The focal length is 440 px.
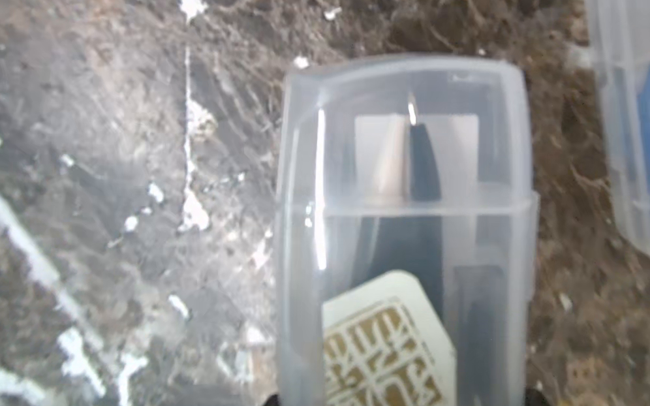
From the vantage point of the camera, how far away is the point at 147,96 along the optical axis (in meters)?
0.118

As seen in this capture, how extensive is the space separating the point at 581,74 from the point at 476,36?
0.092 ft

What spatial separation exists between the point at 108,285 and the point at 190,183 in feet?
0.118

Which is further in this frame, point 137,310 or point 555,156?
point 137,310

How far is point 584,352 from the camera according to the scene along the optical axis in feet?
0.381

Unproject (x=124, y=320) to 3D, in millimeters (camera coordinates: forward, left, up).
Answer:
(135, 53, -29)

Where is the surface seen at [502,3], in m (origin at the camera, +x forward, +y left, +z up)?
(0.097, -0.043, 0.045)

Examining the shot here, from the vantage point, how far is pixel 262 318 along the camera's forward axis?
0.421 feet

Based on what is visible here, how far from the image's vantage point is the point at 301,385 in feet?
0.258

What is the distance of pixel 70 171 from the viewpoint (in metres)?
0.126

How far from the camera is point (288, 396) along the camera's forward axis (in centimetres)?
8.1

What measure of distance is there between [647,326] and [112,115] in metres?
0.152

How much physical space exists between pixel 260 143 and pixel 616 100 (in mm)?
86

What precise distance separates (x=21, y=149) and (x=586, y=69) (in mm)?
144

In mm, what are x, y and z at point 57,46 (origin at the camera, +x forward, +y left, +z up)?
(118, 63, 36)

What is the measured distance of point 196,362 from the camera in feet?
0.442

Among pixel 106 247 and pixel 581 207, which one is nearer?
pixel 581 207

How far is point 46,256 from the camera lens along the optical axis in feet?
0.437

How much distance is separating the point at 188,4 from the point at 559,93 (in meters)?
0.093

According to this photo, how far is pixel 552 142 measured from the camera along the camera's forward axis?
103mm

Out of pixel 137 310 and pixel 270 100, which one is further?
pixel 137 310
